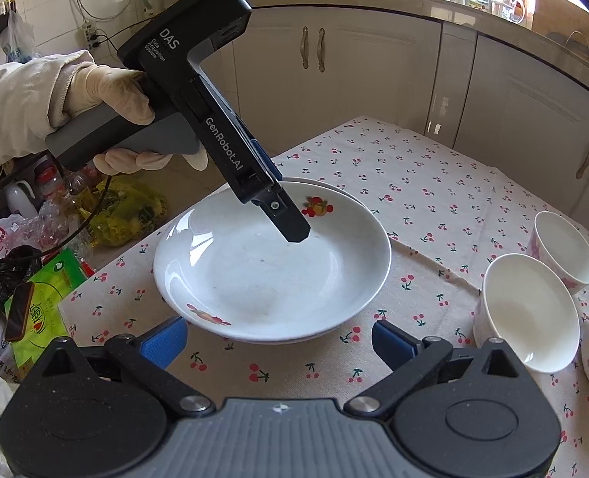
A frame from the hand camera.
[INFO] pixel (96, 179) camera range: 109.1 centimetres.
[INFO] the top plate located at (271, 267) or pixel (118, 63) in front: The top plate located at (271, 267).
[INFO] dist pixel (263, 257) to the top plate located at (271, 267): 1.4 centimetres.
